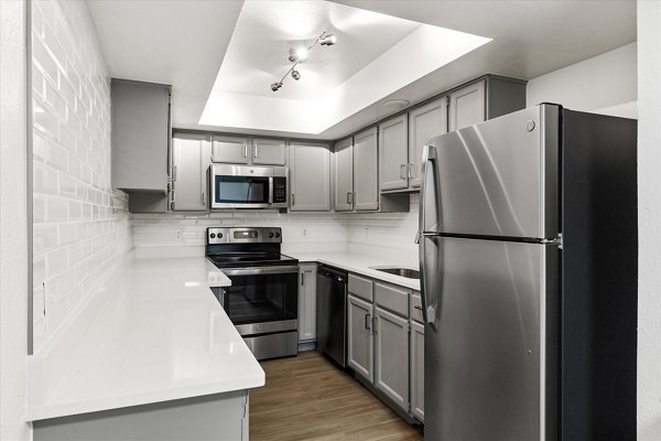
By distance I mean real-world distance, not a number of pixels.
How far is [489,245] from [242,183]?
9.07 feet

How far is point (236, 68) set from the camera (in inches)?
124

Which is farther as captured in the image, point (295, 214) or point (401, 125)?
point (295, 214)

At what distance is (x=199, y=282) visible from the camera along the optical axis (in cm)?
237

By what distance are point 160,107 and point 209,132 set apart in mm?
1371

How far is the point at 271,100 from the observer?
3.88m

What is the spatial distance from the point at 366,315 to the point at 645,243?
2043mm

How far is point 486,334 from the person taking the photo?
5.57 ft

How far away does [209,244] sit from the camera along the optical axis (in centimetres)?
405

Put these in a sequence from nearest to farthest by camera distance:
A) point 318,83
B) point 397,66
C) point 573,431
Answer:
point 573,431 → point 397,66 → point 318,83

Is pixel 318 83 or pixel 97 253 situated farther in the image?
pixel 318 83

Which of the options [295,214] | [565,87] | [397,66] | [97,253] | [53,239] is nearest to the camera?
[53,239]

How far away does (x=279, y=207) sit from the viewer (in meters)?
4.11

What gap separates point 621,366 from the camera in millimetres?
1642

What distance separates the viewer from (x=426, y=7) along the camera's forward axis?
1661 mm

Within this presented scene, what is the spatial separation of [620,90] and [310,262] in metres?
2.71

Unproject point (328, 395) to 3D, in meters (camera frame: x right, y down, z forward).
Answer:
(-0.01, 1.26, 3.01)

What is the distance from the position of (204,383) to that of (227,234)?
3.23 meters

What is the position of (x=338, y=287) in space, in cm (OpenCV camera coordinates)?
(7, 56, 351)

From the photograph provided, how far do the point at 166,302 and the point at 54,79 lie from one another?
106cm

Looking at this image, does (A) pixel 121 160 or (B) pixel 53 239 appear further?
(A) pixel 121 160

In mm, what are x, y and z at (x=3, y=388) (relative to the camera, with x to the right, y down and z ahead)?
(-575, 296, 732)

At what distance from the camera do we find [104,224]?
2.01 metres
